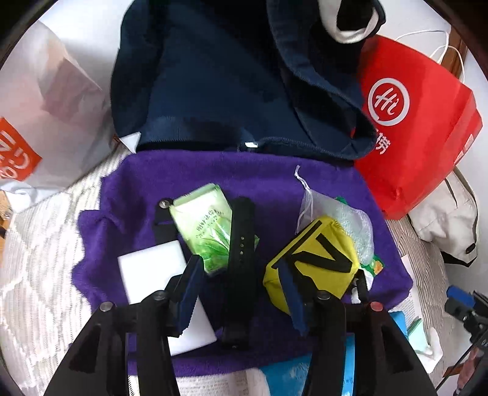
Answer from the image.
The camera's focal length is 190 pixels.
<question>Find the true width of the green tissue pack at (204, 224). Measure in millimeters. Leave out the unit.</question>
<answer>46</answer>
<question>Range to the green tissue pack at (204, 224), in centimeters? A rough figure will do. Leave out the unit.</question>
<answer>16</answer>
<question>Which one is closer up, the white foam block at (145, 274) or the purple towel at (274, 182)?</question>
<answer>white foam block</answer>
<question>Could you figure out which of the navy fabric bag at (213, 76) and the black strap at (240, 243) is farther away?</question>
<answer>navy fabric bag</answer>
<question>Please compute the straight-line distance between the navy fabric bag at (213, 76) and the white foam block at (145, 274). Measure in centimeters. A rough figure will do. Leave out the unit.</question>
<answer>24</answer>
